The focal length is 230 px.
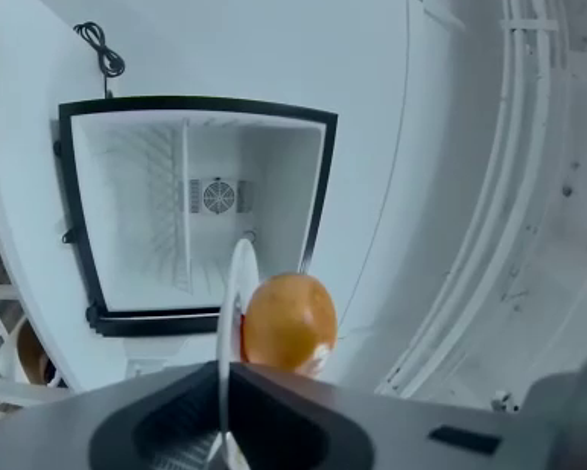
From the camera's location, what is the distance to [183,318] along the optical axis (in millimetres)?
403

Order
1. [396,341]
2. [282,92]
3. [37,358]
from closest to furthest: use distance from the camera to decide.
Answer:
[37,358]
[282,92]
[396,341]

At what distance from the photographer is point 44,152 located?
202 mm

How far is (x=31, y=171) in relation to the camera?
0.570ft

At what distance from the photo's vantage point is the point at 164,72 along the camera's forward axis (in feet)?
1.670

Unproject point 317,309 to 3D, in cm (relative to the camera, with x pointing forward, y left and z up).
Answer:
(14.7, -1.6, -4.8)

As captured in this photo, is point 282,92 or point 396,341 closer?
point 282,92

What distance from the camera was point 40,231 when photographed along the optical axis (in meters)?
0.196

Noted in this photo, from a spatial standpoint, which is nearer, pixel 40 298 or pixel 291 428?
pixel 291 428

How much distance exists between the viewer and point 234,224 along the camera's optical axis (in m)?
0.613

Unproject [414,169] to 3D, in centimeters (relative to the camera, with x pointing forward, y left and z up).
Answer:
(143.4, -77.1, 40.8)

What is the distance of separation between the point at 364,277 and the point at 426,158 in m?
0.882

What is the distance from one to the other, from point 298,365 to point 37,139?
420 mm

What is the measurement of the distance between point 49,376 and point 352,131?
156.0 cm

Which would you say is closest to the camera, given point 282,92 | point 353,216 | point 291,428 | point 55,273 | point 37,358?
point 291,428

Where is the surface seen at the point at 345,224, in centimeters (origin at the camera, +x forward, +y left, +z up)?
(137.0, -30.5, 6.2)

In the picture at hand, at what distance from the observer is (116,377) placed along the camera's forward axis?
0.417 metres

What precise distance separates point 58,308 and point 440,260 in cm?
225.7

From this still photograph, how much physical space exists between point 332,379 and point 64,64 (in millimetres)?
2840

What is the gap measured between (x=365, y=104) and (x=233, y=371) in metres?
1.269

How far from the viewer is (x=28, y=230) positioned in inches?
6.67

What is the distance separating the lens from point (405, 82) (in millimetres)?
1161

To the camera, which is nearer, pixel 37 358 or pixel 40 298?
pixel 40 298
